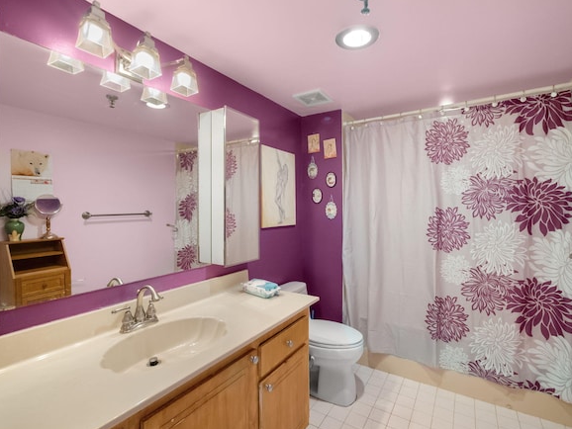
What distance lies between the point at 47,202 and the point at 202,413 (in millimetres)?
968

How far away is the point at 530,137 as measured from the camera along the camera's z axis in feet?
5.66

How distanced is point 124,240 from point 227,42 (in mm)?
1118

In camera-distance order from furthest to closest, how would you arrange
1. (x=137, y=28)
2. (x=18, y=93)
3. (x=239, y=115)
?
1. (x=239, y=115)
2. (x=137, y=28)
3. (x=18, y=93)

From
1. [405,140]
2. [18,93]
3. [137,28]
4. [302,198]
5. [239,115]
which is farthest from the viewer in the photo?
[302,198]

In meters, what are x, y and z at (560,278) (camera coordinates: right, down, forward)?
(1.74, 0.40, 1.65)

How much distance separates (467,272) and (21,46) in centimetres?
265

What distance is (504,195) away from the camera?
1.81 metres

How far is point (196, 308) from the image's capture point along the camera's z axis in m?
1.48

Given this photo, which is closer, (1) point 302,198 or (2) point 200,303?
(2) point 200,303

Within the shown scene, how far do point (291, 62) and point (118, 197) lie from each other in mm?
1192

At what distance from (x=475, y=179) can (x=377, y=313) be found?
129 cm

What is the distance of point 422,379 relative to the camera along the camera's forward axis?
2.13 metres

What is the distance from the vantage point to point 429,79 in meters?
1.75

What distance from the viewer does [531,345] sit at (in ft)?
5.70

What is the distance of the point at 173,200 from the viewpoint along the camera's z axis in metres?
1.51

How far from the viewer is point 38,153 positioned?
105 cm

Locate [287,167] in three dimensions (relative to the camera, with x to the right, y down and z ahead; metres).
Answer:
(0.02, -0.41, 2.35)

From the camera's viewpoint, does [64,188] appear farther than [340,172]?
No

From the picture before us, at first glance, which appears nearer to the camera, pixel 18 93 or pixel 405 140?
pixel 18 93

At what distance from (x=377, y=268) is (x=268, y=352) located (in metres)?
1.31

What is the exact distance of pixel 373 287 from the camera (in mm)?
2264

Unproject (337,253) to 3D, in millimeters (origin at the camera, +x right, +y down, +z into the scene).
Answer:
(473, 348, 2425)
